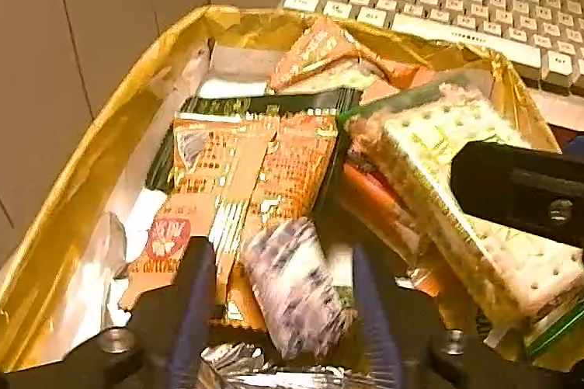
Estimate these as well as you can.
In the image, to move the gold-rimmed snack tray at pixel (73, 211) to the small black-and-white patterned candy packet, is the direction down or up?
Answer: Down.
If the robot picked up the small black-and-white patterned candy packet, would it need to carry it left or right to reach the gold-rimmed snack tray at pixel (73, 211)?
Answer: Left.
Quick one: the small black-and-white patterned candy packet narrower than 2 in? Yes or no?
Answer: Yes.
